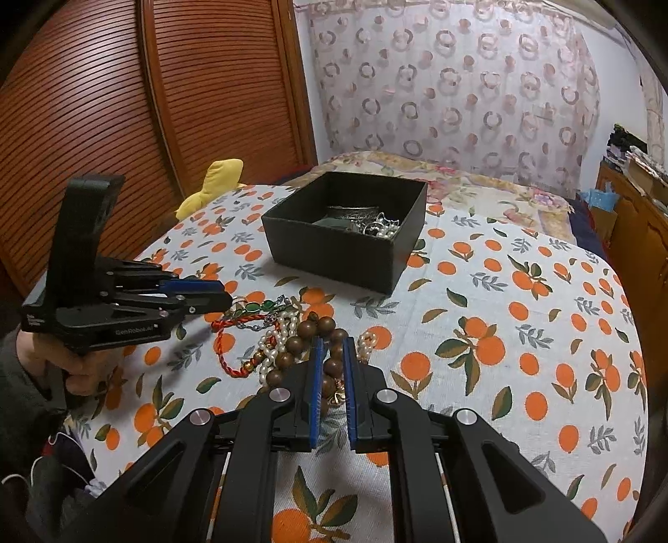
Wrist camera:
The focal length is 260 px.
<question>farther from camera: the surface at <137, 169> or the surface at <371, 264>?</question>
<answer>surface at <137, 169></answer>
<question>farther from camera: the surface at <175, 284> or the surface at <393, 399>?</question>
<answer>surface at <175, 284></answer>
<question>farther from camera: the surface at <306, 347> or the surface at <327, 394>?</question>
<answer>surface at <306, 347></answer>
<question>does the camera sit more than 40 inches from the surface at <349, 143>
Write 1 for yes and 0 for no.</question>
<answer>1</answer>
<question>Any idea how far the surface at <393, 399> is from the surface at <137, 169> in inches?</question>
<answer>37.4</answer>
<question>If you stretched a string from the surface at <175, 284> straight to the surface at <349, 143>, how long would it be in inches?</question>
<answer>88.7</answer>
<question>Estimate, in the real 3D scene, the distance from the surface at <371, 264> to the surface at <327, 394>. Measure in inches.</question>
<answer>4.1</answer>
